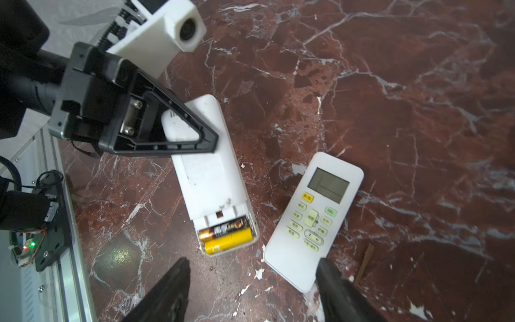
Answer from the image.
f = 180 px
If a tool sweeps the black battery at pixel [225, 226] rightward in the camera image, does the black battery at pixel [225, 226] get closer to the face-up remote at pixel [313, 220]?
yes
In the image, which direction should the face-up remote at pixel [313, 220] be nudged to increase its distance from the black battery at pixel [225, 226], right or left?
right
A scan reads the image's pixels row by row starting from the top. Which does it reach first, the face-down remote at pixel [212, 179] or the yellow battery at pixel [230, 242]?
the face-down remote
